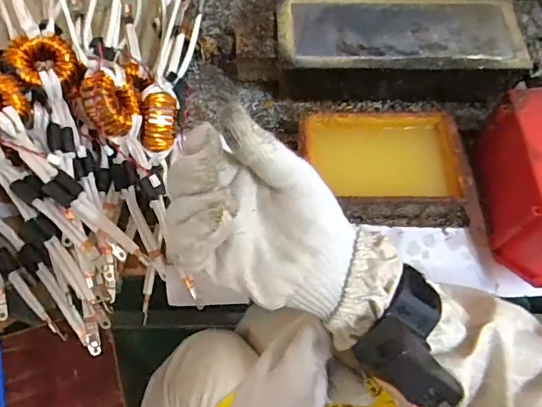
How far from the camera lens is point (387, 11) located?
2.217ft

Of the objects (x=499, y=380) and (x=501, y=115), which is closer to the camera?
(x=499, y=380)

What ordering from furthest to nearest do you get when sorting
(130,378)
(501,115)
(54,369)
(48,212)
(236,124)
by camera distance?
(130,378) → (54,369) → (501,115) → (48,212) → (236,124)

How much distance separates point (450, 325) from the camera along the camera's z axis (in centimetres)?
30.1

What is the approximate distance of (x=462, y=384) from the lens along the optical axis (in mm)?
284

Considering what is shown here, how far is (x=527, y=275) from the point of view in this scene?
0.542m

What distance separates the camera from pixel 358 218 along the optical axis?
1.984ft

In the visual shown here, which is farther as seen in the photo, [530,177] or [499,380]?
[530,177]

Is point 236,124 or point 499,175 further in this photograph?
point 499,175

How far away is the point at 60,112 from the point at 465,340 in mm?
505

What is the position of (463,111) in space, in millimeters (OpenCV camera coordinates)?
(290, -139, 705)

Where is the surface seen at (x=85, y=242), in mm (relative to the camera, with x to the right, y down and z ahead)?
(-204, 43, 514)

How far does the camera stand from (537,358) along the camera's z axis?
1.010 ft

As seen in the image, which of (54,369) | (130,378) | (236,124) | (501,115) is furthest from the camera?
(130,378)

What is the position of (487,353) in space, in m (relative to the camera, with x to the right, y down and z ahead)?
(0.136, 0.094, 0.293)

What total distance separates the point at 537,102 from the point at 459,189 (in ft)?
0.470

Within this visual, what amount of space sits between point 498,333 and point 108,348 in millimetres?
537

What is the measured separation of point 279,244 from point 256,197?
0.035 m

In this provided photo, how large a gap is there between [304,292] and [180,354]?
1.250ft

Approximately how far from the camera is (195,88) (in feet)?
2.308

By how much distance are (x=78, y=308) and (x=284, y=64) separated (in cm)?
41.4

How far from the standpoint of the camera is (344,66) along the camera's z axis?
2.070 ft

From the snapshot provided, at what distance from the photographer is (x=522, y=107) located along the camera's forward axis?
0.563 m
